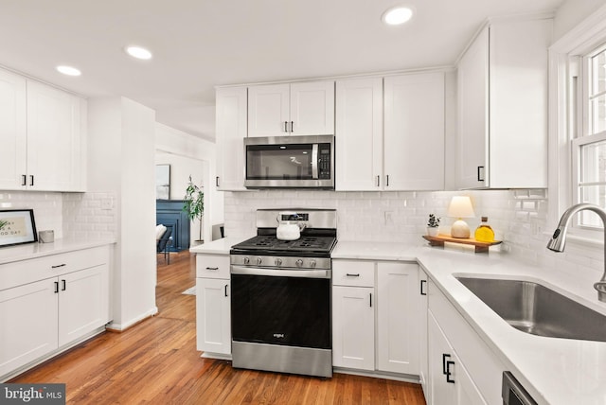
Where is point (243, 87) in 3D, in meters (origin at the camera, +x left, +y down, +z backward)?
(0.53, -1.03, -2.76)

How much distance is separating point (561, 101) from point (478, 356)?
1.47 m

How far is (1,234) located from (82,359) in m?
1.24

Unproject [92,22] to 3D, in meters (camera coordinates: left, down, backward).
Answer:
(1.23, -1.06, -1.81)

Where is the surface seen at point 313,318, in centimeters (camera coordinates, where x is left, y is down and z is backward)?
(-8, 83, -222)

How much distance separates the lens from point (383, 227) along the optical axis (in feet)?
9.11

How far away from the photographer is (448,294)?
136cm

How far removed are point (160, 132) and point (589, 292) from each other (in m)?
4.73

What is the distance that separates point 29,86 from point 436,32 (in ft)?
10.5

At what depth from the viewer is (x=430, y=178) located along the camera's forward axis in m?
2.46

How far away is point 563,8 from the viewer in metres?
1.64

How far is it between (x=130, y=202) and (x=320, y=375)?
2.44 metres

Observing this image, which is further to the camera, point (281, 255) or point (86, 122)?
point (86, 122)

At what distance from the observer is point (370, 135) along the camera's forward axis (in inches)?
100

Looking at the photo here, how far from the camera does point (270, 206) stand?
2.98 m

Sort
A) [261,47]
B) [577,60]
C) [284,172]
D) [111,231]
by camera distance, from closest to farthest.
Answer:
1. [577,60]
2. [261,47]
3. [284,172]
4. [111,231]

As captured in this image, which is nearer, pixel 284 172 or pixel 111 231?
pixel 284 172

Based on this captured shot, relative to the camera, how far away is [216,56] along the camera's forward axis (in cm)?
224

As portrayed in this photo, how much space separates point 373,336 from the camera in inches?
86.5

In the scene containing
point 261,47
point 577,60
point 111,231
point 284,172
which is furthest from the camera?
point 111,231

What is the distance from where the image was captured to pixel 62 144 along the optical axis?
290cm

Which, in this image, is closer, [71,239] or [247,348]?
[247,348]

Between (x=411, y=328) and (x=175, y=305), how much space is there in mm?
2783
